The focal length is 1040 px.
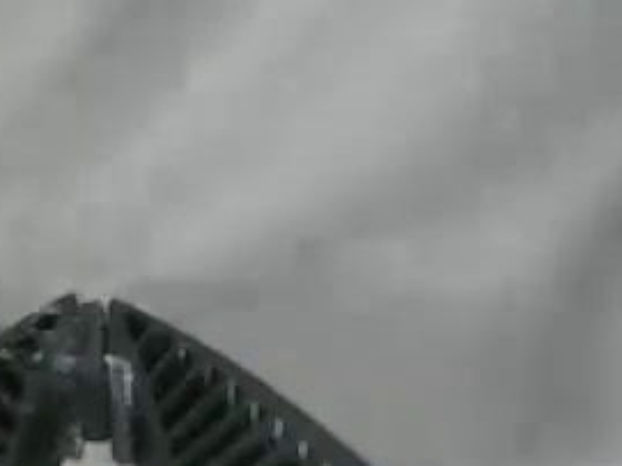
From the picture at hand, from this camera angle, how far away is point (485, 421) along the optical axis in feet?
0.582

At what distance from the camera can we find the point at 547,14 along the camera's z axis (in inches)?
5.86

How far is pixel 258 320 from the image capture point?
16.3 centimetres

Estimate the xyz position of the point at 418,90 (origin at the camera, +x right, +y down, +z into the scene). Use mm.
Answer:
(15, -20, 150)

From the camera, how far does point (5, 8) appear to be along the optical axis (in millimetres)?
139

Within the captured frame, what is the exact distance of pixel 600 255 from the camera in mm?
166

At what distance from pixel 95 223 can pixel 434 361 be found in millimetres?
59

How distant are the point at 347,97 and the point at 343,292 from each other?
0.032 meters

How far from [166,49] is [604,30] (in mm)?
61

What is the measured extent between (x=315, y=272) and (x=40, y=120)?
48 mm

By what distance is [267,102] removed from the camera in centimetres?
14.9

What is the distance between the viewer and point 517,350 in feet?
0.564

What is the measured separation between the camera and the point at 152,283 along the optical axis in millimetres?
157

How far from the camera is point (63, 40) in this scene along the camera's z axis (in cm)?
14.1

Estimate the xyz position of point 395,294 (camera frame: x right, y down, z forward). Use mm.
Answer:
(13, 10, 165)

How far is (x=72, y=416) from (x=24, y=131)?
0.046 metres

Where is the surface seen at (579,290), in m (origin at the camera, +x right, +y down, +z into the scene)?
(0.041, 0.009, 0.169)

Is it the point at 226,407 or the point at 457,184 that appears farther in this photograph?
the point at 457,184

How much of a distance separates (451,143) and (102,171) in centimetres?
5.1
